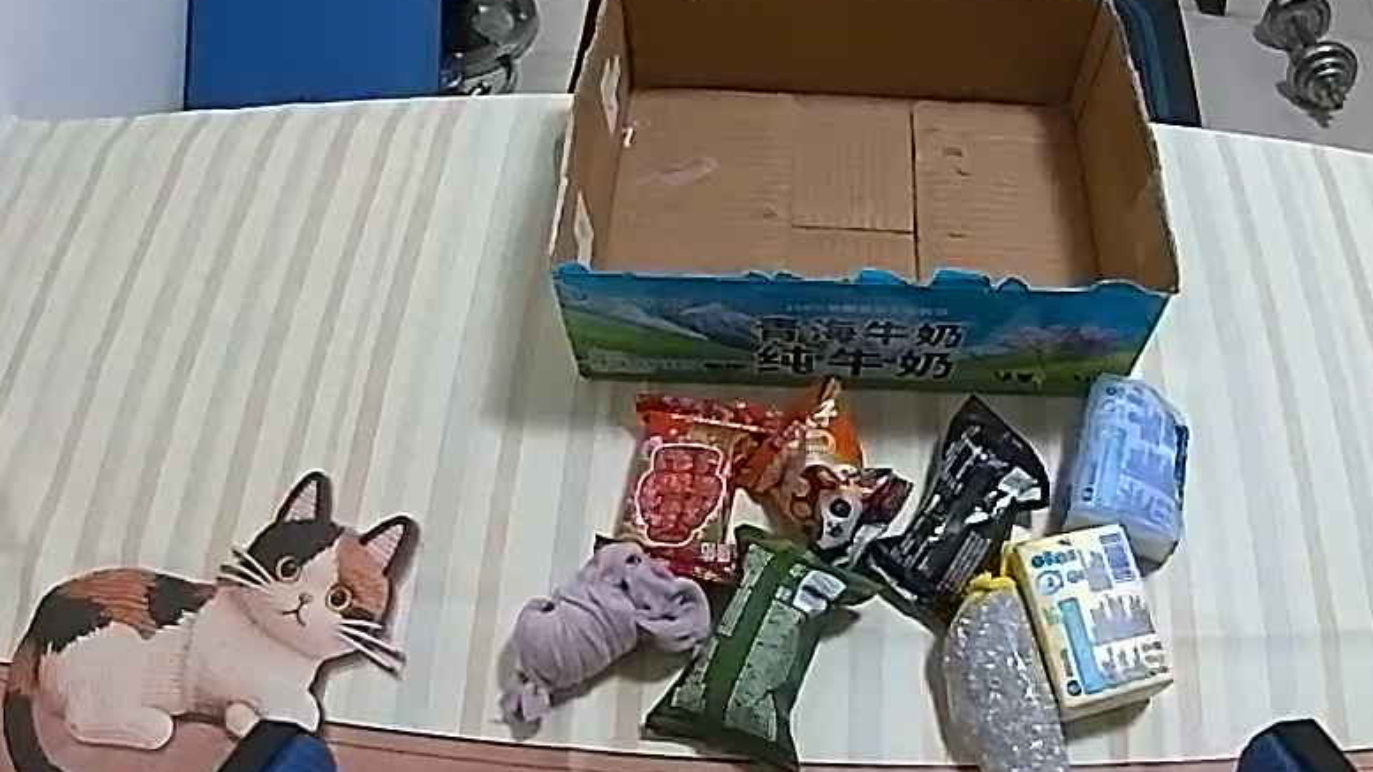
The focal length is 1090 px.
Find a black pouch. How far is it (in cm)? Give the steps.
Location: (960, 529)
Edge pixels: (883, 596), (1020, 437)
Size in pixels = sqrt((1020 - 883)^2 + (596 - 437)^2) = 210 px
Real size ≈ 11.5 cm
Depth = focal length * real size / size in pixels = 1090 * 11.5 / 210 = 59.7 cm
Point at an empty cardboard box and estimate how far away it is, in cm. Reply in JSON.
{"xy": [868, 166], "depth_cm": 69.2}
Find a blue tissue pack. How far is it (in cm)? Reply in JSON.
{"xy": [1128, 470], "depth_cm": 55.5}
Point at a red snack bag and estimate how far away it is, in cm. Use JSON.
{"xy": [682, 488], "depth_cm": 55.3}
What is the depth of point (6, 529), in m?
0.550
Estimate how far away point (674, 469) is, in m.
0.559
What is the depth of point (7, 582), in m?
0.533
